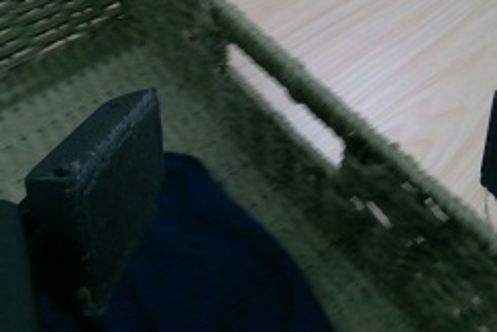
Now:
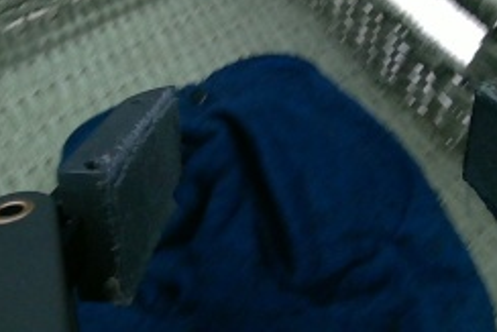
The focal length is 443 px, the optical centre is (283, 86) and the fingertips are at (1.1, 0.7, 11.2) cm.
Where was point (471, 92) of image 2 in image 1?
[346, 197]
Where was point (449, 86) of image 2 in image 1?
[326, 189]
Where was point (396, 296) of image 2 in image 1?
out of view
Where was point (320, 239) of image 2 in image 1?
out of view
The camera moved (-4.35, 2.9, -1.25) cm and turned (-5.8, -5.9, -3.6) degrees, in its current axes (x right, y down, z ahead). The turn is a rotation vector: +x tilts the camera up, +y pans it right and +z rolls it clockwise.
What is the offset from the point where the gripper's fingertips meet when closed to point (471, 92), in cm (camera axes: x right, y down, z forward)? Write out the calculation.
Match in image 1: (346, 197)
Lens distortion: small
With the camera's turn undone = (346, 197) rotated by (5.8, 5.9, 3.6) degrees = (386, 157)
Shift in x = 386 − 471 = -85 px
Pixels from centre = 386 − 283 = 103 px
Depth = (focal length × move right − pixels from centre × move ahead) / shift = (443 × (-4.35) − 103 × (-1.25)) / (-85) = (-1927.05 − (-128.75)) / (-85) = -1798.3 / (-85) = 21.2 cm
Right of the camera = (x − centre x) × depth / focal length = (471 − 283) × 21.2 / 443 = 9.0 cm
Down from the camera = (y − centre y) × depth / focal length = (92 − 86) × 21.2 / 443 = 0.3 cm
Offset = (right, down, depth) − fingertips = (9.0, 0.3, 21.2) − (1.1, 0.7, 11.2) = (7.9, -0.4, 10.0) cm
Between the fingers? no
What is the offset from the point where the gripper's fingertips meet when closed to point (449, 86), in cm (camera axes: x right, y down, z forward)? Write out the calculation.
Match in image 1: (326, 189)
Lens distortion: small
With the camera's turn undone = (326, 189) rotated by (5.8, 5.9, 3.6) degrees = (366, 148)
Shift in x = 366 − 449 = -83 px
Pixels from centre = 366 − 283 = 83 px
Depth = (focal length × move right − pixels from centre × move ahead) / shift = (443 × (-4.35) − 83 × (-1.25)) / (-83) = (-1927.05 − (-103.75)) / (-83) = -1823.3 / (-83) = 22.0 cm
Right of the camera = (x − centre x) × depth / focal length = (449 − 283) × 22.0 / 443 = 8.2 cm
Down from the camera = (y − centre y) × depth / focal length = (86 − 86) × 22.0 / 443 = 0.0 cm
Offset = (right, down, depth) − fingertips = (8.2, 0.0, 22.0) − (1.1, 0.7, 11.2) = (7.1, -0.7, 10.8) cm
Between the fingers? no
